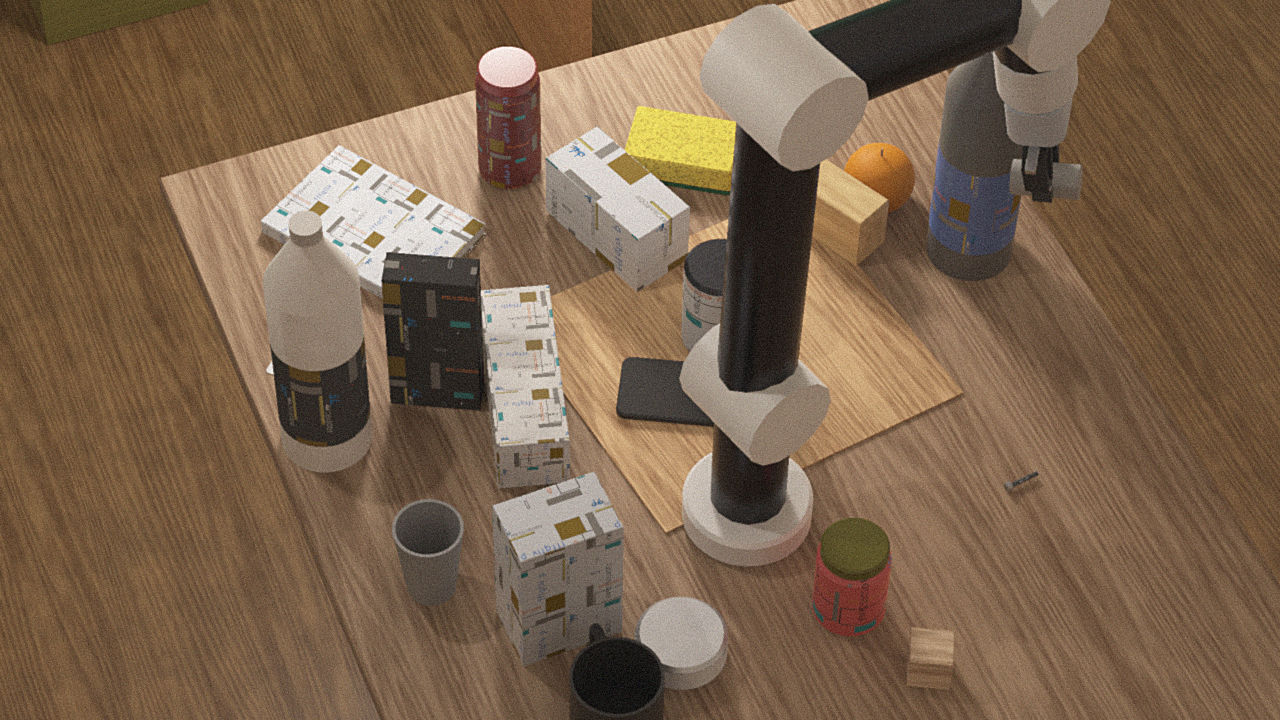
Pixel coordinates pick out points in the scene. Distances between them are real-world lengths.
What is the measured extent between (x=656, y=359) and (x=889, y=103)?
0.440 m

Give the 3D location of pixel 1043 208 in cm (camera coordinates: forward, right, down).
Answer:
(451.9, 57.4, -21.5)

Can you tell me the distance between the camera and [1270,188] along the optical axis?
4.549 metres

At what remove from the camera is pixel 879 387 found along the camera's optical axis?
3126mm

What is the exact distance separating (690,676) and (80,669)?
1354mm

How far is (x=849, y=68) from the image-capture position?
257.2cm

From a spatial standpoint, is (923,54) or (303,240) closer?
(923,54)

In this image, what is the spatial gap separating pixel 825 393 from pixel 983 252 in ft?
1.314

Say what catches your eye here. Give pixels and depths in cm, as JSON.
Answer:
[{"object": "block", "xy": [848, 214], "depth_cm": 318.4}, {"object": "box", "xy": [558, 567], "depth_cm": 281.9}]

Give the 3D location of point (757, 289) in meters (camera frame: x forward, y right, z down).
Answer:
(2.718, 0.101, -0.060)

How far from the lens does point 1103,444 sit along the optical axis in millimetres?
3088

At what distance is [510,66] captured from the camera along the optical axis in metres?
3.189

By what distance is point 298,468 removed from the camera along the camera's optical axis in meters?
3.057

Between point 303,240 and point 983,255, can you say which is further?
point 983,255

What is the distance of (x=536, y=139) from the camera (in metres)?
3.248

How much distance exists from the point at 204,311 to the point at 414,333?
55.57 inches

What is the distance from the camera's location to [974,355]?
3.157 m
